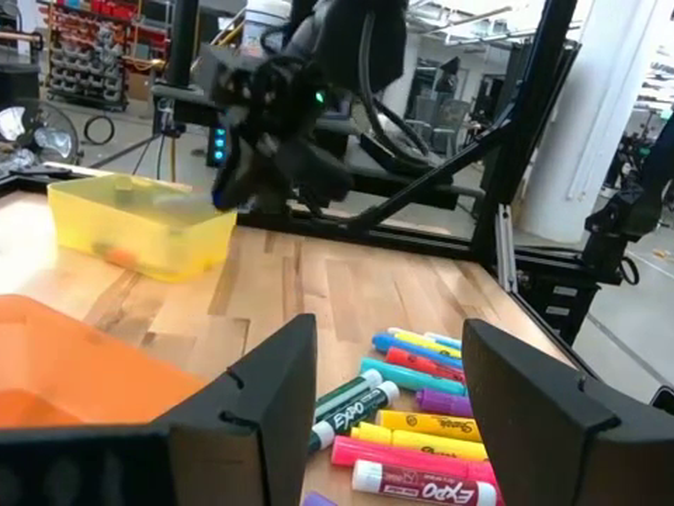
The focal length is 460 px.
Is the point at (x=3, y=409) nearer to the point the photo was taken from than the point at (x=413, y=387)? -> yes
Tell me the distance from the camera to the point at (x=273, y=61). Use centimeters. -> 37.0 cm
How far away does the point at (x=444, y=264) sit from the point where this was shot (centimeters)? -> 73.7 cm
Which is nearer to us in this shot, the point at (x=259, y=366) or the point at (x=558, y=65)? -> the point at (x=259, y=366)
